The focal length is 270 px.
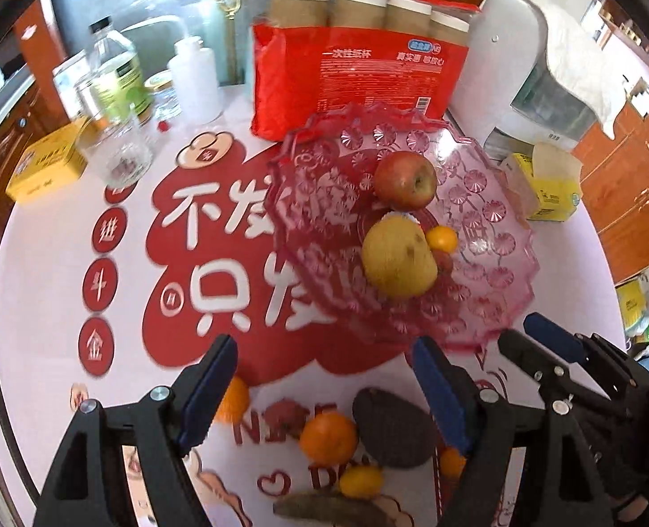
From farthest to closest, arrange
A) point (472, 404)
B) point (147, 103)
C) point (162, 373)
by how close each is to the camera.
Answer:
point (147, 103) > point (162, 373) > point (472, 404)

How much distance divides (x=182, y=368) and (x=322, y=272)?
0.497ft

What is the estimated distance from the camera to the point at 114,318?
0.21 m

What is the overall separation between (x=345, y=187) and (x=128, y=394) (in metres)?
0.31

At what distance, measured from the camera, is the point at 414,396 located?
8.78 inches

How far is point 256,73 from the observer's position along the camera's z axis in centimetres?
23.6

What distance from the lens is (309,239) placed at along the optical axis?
22.1 centimetres

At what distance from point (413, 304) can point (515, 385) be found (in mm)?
166

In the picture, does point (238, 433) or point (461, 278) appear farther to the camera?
point (461, 278)

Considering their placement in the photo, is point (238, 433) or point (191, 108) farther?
point (191, 108)

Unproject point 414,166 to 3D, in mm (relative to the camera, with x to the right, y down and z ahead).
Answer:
(88, -95, 246)

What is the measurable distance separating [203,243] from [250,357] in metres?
0.12

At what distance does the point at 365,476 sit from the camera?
0.17 m

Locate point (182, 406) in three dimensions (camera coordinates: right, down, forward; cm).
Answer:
(-4.2, 4.3, 6.6)

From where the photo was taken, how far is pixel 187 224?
0.855 ft

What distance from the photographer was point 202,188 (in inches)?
11.03

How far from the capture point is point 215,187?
0.28 m

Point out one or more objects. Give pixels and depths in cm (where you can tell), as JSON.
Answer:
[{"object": "avocado", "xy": [392, 427], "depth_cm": 16.8}, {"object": "desk", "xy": [33, 287]}]
